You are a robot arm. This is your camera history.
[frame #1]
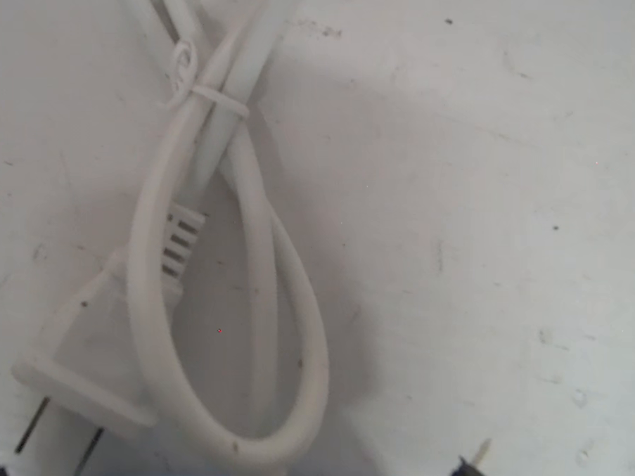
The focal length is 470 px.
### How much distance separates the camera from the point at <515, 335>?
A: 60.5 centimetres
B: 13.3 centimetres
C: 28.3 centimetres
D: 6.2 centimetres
B

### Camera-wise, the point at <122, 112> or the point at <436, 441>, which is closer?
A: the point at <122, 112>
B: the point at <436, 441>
A

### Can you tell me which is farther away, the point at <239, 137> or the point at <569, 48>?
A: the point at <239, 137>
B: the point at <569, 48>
B

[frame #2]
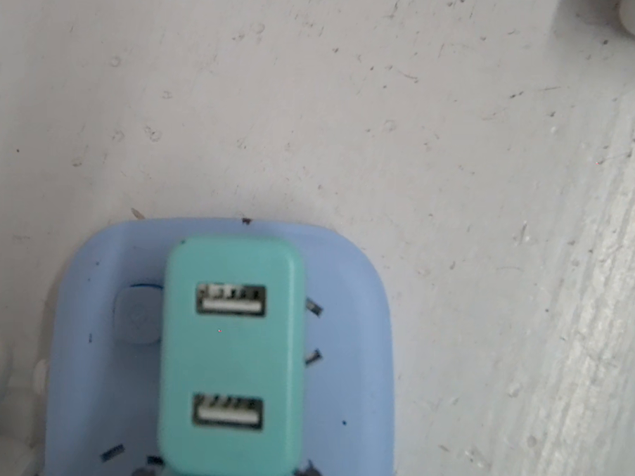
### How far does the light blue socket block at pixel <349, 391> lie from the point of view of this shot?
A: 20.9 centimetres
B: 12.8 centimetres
B

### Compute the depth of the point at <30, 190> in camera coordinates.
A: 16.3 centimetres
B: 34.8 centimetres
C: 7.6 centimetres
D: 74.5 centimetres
A

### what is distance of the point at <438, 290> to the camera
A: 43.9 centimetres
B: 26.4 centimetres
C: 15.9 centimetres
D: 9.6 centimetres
C

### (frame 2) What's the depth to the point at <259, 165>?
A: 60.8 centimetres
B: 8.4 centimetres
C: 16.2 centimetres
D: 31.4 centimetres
C

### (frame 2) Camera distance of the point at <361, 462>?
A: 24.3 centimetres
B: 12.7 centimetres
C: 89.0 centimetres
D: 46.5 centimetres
B

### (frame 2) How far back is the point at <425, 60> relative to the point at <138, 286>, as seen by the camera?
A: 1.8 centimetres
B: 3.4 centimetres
B

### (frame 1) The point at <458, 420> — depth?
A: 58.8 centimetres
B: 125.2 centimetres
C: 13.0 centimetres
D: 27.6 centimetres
C

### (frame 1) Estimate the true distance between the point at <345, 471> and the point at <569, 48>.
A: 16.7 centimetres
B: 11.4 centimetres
B

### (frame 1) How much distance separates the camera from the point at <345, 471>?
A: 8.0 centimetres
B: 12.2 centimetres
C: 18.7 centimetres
B

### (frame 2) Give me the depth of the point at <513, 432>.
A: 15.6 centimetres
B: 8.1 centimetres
A

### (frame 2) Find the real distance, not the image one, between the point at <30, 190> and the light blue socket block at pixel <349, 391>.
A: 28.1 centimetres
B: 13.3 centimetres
B

